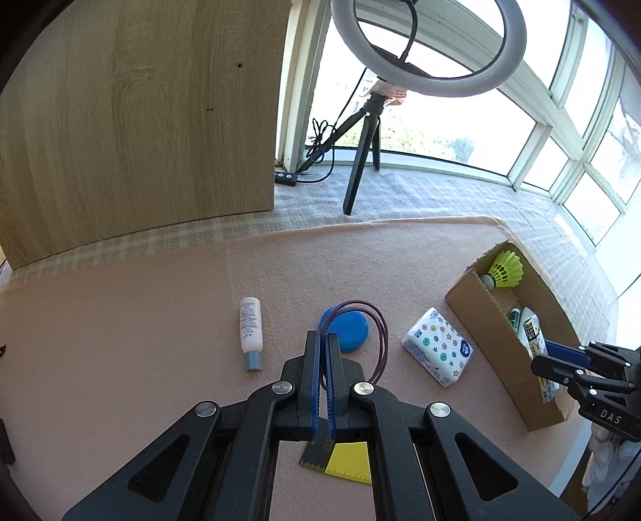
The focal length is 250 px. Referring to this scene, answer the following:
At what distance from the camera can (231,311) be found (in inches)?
9.55

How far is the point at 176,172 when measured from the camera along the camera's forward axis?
25.5 centimetres

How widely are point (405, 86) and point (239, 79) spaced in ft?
0.721

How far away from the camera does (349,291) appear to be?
11.21 inches

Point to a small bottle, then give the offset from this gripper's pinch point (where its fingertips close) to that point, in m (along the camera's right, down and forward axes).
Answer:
[250,327], offset (-0.065, 0.015, 0.087)

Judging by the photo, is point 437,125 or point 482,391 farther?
point 437,125

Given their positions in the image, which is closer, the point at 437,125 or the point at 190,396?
the point at 190,396

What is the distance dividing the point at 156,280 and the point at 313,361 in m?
0.245

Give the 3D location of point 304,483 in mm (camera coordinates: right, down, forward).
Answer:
(-15, 179, 153)

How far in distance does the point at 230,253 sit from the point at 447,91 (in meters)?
0.371

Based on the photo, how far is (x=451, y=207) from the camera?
1.550 ft

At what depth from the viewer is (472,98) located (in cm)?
44.6

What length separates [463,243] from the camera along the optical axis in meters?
0.392

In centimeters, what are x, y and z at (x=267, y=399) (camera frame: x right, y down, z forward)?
(-1.7, 4.0, 7.0)

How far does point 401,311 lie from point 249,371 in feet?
0.596

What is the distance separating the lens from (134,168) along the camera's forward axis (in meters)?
0.223

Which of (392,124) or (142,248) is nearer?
(142,248)

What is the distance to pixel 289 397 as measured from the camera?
0.238 ft
